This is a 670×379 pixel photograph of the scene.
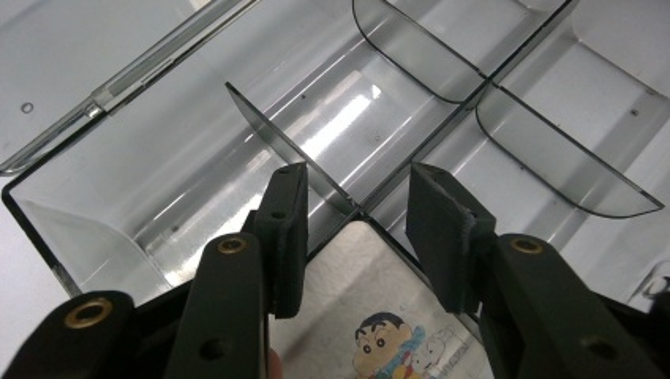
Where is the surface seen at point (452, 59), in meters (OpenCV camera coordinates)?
(0.048, -0.052, 0.136)

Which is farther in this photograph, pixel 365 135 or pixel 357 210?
pixel 365 135

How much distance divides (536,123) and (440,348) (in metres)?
0.090

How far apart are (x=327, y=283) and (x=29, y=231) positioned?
71 millimetres

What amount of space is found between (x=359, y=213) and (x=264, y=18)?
103 millimetres

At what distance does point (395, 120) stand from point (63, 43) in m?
0.148

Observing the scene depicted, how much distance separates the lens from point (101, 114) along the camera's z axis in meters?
0.088

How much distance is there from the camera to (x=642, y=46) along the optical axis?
0.452ft

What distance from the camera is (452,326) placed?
95mm

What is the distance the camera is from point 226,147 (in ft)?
0.424

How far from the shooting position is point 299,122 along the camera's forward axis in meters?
0.131

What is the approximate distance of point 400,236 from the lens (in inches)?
4.58

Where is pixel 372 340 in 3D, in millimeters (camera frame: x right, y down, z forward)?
(10, 40, 90)

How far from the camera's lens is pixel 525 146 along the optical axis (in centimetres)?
12.5

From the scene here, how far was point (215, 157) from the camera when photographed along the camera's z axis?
128mm

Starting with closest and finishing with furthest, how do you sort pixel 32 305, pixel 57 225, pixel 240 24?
pixel 57 225
pixel 32 305
pixel 240 24

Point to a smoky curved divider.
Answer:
[288, 150]
